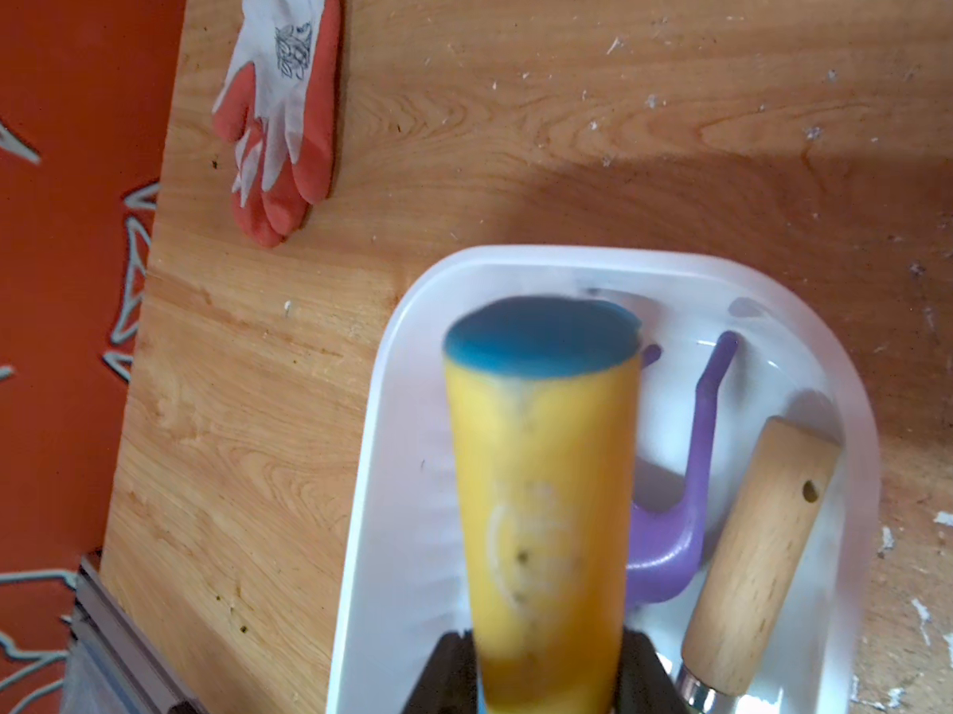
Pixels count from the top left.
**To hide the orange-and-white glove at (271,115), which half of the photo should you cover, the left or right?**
Left

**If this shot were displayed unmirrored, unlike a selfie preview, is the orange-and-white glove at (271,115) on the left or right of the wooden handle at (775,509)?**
Left

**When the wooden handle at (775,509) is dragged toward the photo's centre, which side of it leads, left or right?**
Left

